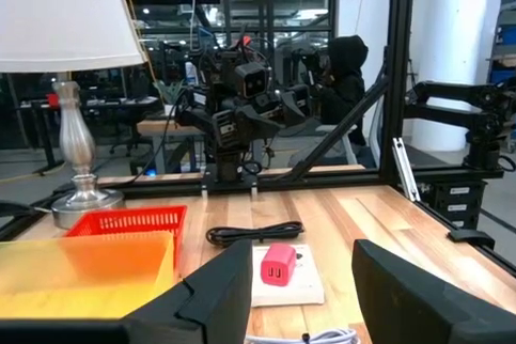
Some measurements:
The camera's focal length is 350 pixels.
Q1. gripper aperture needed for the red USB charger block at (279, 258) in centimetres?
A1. 3.7

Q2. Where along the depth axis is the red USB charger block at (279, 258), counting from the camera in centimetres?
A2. 39.3

